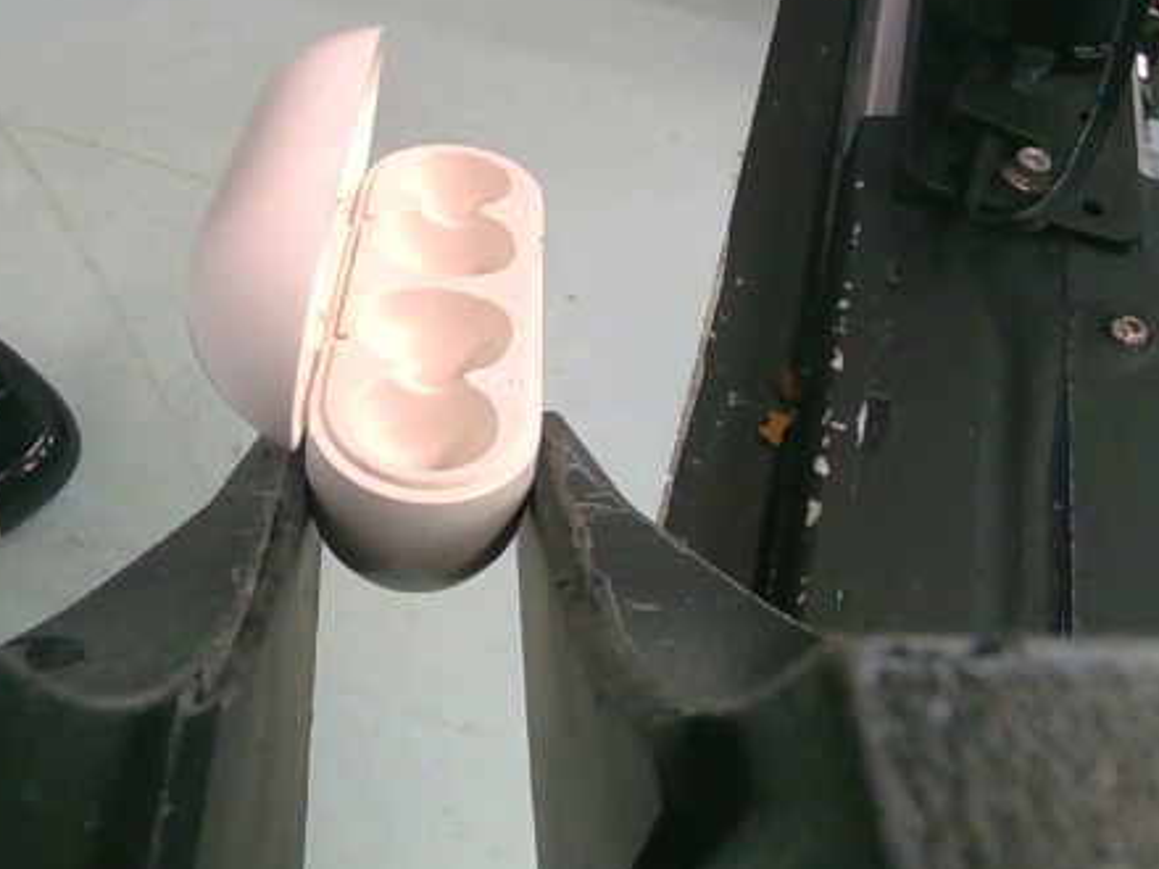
[request] What is the distance between the camera and the white charging case seen at (x=370, y=269)? Answer in a sentence.
[reply] The white charging case seen at (x=370, y=269) has a depth from the camera of 5.1 inches.
[request] How long is the white charging case seen at (x=370, y=269) from one end to the other? Answer in a sentence.
[reply] A ruler laid along the white charging case seen at (x=370, y=269) would read about 2.5 inches.
